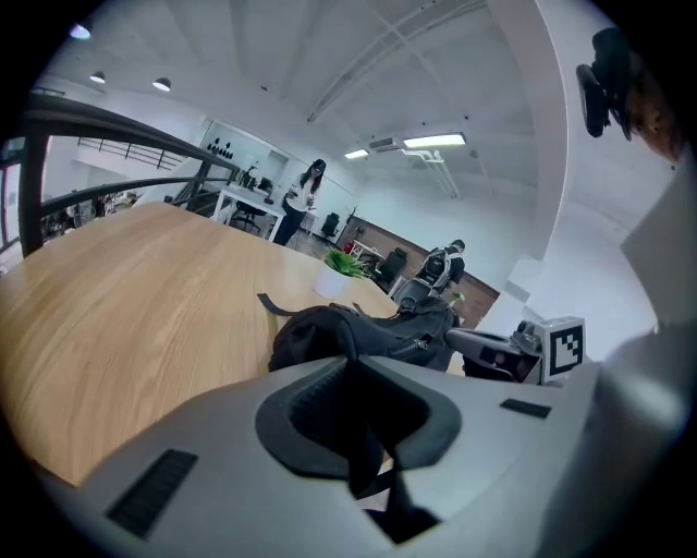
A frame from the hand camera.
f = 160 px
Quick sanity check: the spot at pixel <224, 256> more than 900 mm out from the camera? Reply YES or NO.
NO
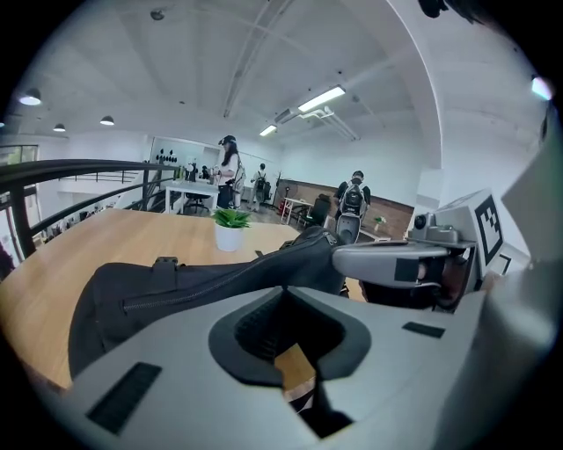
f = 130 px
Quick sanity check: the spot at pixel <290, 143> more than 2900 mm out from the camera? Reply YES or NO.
YES
